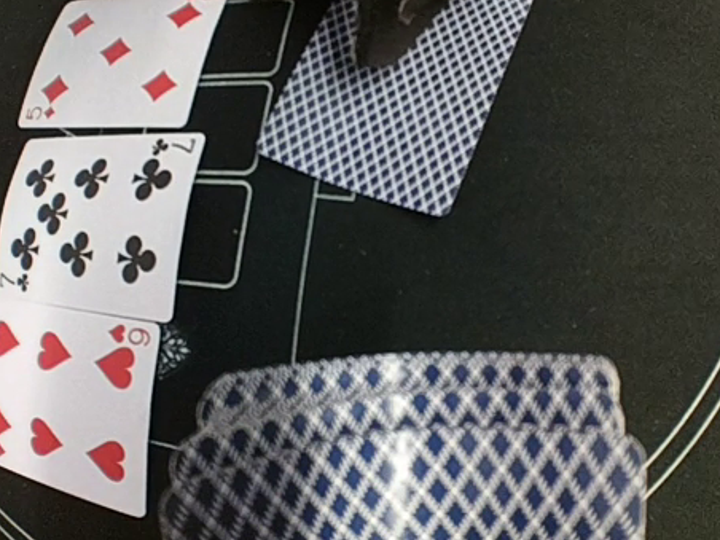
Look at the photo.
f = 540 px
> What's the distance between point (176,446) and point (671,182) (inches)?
6.6 in.
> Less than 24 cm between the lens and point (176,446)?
Yes.
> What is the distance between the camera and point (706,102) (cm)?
14.0 cm.
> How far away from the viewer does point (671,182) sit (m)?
0.138 m.
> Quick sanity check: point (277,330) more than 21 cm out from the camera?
No.
